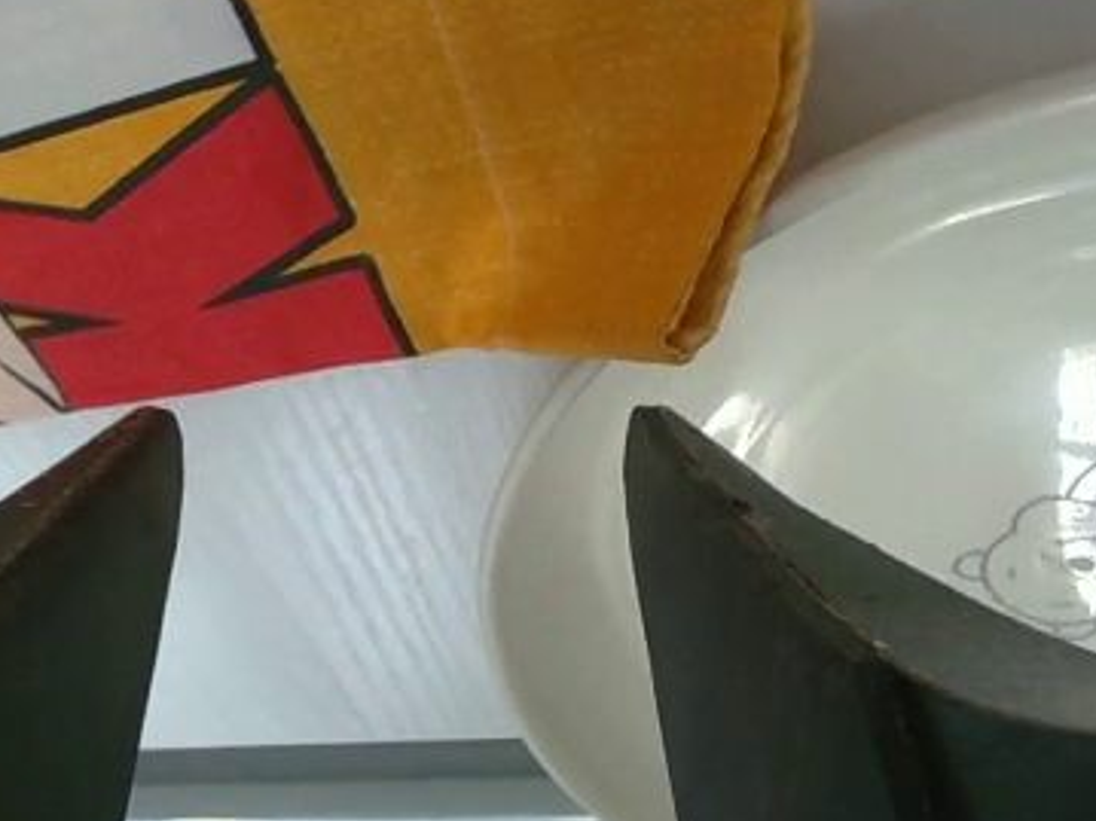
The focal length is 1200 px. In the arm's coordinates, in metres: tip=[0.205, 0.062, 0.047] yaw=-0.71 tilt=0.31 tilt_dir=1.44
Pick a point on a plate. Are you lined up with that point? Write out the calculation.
Plate: at (1073, 340)
Spot straight below the gripper: (446, 259)
Offset right in the image ~ 0.090 m
Offset up in the image ~ -0.004 m
Image right, in the arm's axes = (cos(yaw), sin(yaw)) = (cos(-0.71), sin(-0.71)) = (0.758, -0.652)
Image up, in the arm's axes = (-sin(yaw), cos(yaw)) = (0.652, 0.758)
Move = offset right * image right + offset up * image up = 0.090 * (0.758, -0.652) + (-0.004) * (0.652, 0.758) = (0.066, -0.062) m
Target = tip + move = (0.205, 0.062) + (0.066, -0.062) = (0.271, 0.000) m
Length of the move = sqrt(0.066**2 + (-0.062)**2) = 0.091 m
Lined up (within 0.02 m)? 0.091 >= 0.02, so no
